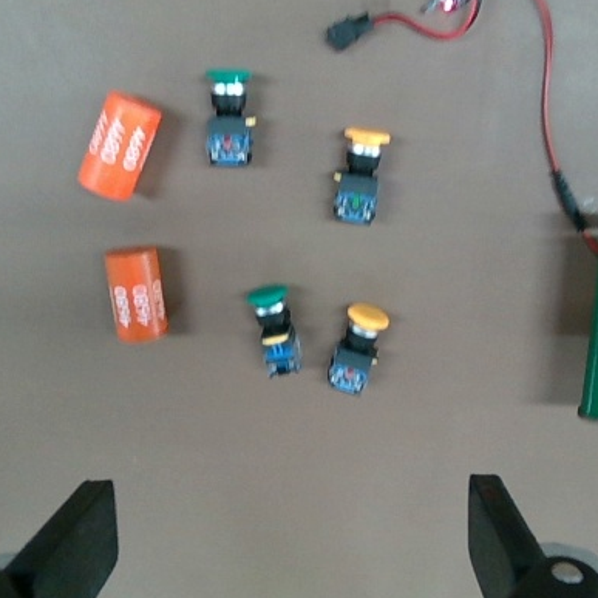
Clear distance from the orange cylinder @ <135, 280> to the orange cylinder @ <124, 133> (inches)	1.7
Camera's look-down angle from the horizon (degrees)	72
